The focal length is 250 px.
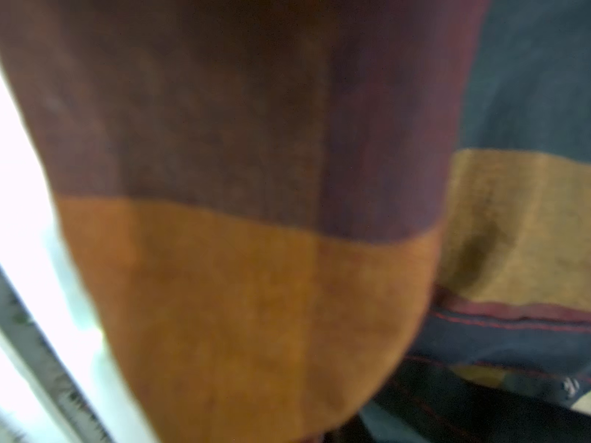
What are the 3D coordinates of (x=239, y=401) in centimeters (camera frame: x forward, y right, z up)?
(6.5, -1.5, -4.4)

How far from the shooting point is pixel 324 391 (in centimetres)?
6.5

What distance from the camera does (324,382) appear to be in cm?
6.5

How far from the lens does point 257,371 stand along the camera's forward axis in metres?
0.063

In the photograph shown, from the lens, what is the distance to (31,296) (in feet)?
0.212

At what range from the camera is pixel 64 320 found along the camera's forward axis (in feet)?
0.226

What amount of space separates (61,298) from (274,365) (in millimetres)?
61

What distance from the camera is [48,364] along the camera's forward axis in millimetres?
71

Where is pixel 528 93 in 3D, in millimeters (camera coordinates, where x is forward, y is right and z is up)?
(62, 57, 29)

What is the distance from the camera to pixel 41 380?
7.2 cm

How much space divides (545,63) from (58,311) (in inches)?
5.45

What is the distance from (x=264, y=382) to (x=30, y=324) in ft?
0.216

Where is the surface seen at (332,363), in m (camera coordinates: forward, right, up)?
(0.065, 0.010, -0.034)

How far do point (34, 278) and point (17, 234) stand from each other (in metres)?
0.012

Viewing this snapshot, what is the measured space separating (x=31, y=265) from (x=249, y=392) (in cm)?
6.4

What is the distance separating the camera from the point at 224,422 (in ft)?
0.214

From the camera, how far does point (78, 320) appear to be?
0.070 meters
